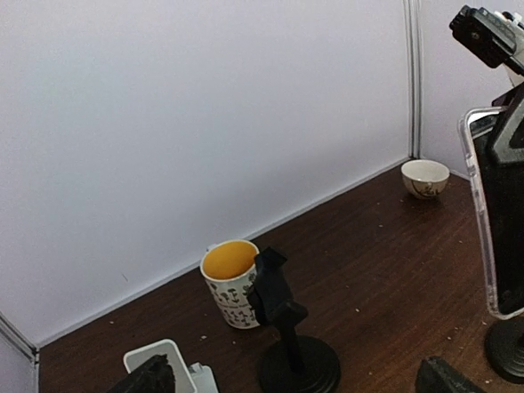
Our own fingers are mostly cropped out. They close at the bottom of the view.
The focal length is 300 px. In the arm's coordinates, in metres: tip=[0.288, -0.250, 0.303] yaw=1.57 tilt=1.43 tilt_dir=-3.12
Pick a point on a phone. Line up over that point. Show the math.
Phone: at (511, 195)
Going straight down, the gripper lands: below the image
Offset right in the image ≈ 0.153 m
Offset up in the image ≈ 0.107 m
Image right, in the arm's axes = (cos(yaw), sin(yaw)) = (cos(1.57), sin(1.57)) = (0.001, 1.000)
Image up, in the arm's axes = (-sin(yaw), cos(yaw)) = (-1.000, 0.001)
Move = offset right × image right + offset up × image up = 0.153 × (0.001, 1.000) + 0.107 × (-1.000, 0.001) = (-0.107, 0.153) m
Target = tip + move = (0.288, -0.250) + (-0.107, 0.153) = (0.181, -0.097) m
Distance to move = √((-0.107)² + 0.153²) = 0.187 m
Lined up already (within 0.02 m)? 0.187 ≥ 0.02, so no
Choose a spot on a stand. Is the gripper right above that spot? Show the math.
Stand: at (299, 366)
Going straight down, the gripper lands: below the image
Offset right in the image ≈ -0.033 m
Offset up in the image ≈ 0.151 m
Image right, in the arm's axes = (cos(yaw), sin(yaw)) = (cos(1.57), sin(1.57)) = (0.001, 1.000)
Image up, in the arm's axes = (-sin(yaw), cos(yaw)) = (-1.000, 0.001)
Move = offset right × image right + offset up × image up = -0.033 × (0.001, 1.000) + 0.151 × (-1.000, 0.001) = (-0.151, -0.033) m
Target = tip + move = (0.288, -0.250) + (-0.151, -0.033) = (0.137, -0.283) m
Distance to move = √((-0.151)² + (-0.033)²) = 0.155 m
Lined up (within 0.02 m)? 0.155 ≥ 0.02, so no
